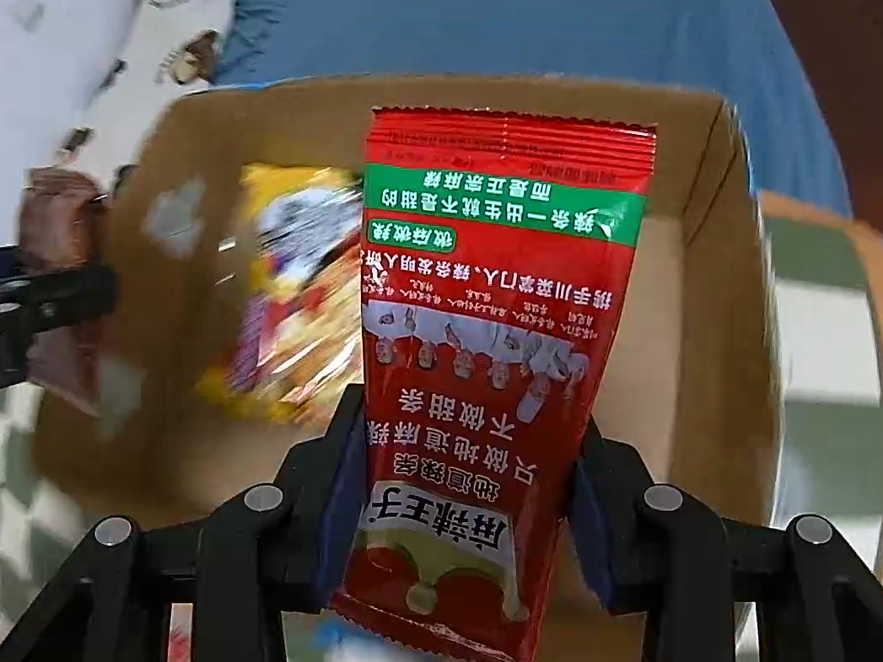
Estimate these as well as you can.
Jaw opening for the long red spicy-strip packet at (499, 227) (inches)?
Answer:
Approx. 1.7 inches.
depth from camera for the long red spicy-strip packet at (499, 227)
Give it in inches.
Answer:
Approx. 3.3 inches.
